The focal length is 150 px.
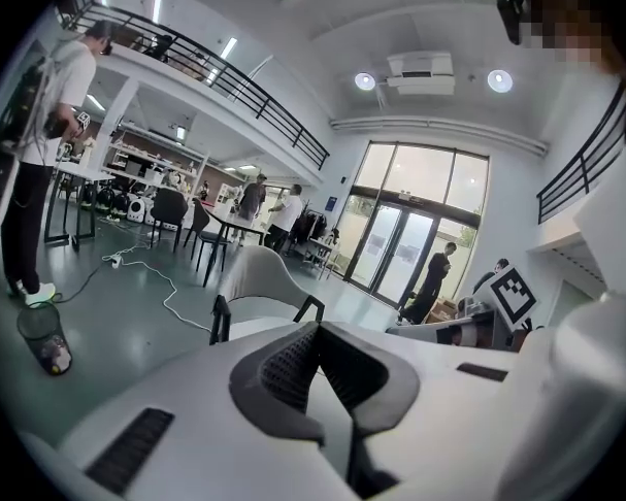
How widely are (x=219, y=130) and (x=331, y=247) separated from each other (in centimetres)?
397.6

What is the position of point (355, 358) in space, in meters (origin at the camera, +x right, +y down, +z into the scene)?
(0.022, 0.057, 0.072)

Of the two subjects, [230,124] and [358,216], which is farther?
[358,216]

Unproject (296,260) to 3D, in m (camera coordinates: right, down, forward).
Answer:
(-0.463, 0.276, 4.340)

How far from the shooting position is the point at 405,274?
3.379 meters

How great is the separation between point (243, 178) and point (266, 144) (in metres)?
2.887

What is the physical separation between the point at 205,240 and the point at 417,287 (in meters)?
4.077

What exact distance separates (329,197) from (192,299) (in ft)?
13.982

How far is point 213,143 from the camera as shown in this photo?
3688 millimetres

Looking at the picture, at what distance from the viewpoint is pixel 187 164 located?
276.2 centimetres

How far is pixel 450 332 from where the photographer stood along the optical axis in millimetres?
123

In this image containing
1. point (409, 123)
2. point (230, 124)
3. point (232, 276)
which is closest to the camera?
point (232, 276)

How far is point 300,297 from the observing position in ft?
2.756

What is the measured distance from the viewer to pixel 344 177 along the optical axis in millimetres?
4375

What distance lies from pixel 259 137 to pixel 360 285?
174.57 inches

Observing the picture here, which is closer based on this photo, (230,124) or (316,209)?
(230,124)

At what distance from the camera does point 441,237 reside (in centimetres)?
298.2

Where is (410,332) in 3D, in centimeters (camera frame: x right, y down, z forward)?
(11.0, 9.3, 14.7)

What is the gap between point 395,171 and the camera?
12.304 feet

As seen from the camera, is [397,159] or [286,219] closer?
[286,219]

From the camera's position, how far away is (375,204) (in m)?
3.953

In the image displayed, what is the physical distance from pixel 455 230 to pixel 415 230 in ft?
3.149

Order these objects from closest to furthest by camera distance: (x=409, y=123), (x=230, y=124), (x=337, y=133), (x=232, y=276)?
(x=232, y=276), (x=230, y=124), (x=409, y=123), (x=337, y=133)
